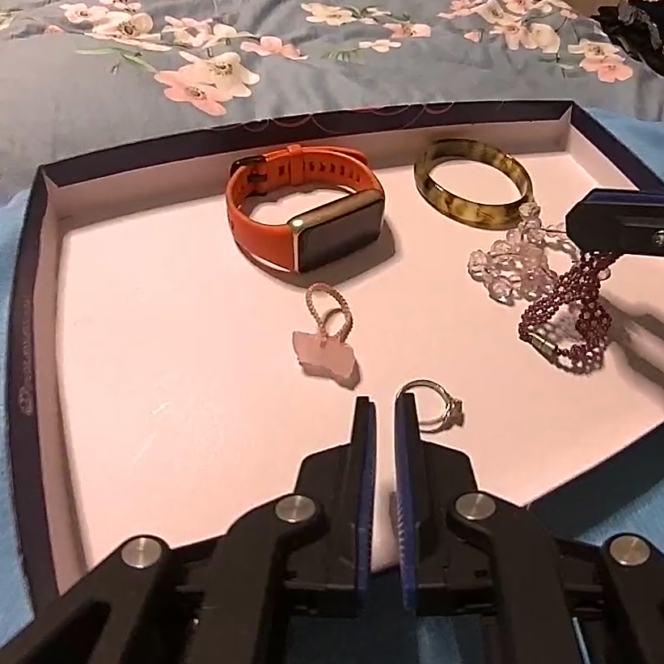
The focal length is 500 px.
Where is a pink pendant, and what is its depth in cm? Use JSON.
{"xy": [321, 355], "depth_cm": 16.6}
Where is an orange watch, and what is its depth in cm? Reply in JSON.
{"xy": [339, 227], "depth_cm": 18.8}
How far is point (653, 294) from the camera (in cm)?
21.9
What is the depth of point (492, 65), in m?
0.626
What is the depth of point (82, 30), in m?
0.466
